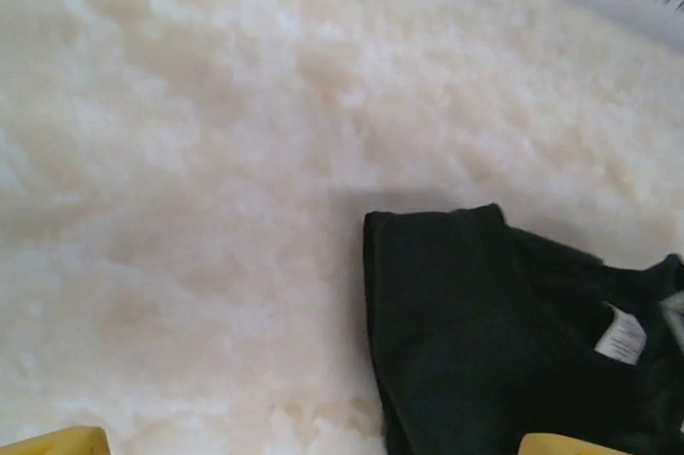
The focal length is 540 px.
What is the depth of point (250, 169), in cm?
30.2
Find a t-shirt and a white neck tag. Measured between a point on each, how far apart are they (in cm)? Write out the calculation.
T-shirt: at (469, 340), depth: about 25.3 cm
White neck tag: at (622, 334), depth: about 26.7 cm
Difference in the image plane: about 8.2 cm
Depth difference = 26.7 - 25.3 = 1.4 cm
Total distance = sqrt(difference in the image plane^2 + depth difference^2) = sqrt(8.2^2 + 1.4^2) = 8.3 cm
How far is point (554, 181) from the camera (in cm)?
41.8
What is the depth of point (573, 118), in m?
0.465
